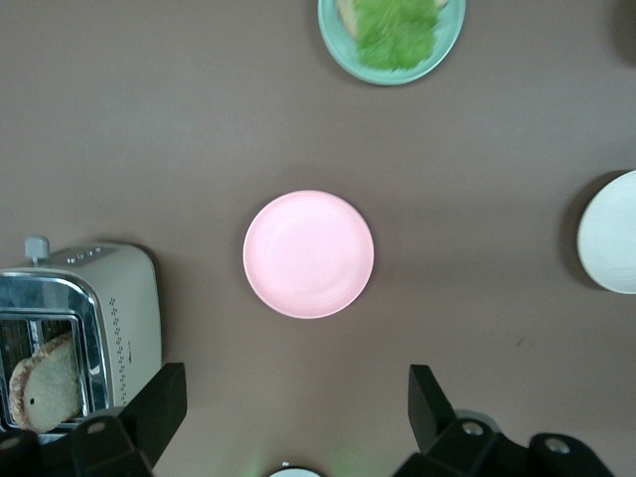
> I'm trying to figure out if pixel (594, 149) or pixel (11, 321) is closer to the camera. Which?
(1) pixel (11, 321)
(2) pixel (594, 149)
1
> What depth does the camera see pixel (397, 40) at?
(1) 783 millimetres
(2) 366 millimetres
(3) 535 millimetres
3
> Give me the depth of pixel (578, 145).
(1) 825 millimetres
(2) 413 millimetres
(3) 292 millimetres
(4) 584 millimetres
4
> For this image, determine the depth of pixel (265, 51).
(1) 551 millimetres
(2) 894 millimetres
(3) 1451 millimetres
1
